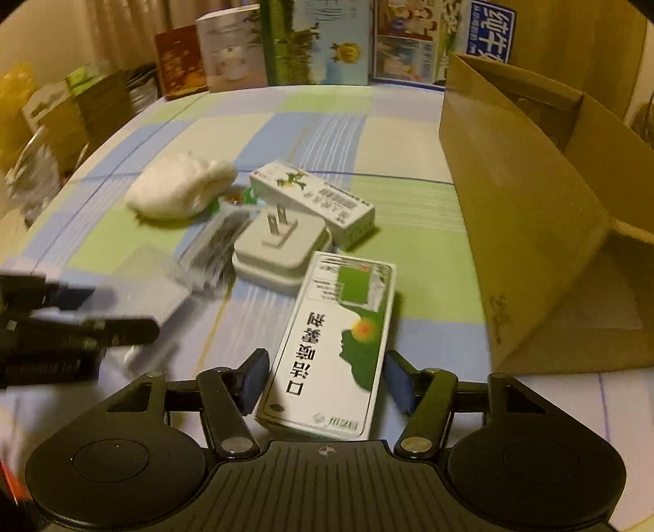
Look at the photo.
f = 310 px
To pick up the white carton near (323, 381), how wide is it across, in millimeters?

46 millimeters

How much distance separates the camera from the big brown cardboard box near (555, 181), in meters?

0.107 meters

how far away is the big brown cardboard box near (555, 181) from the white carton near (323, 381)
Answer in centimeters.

14.0 centimeters

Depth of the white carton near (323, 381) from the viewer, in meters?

0.124 meters

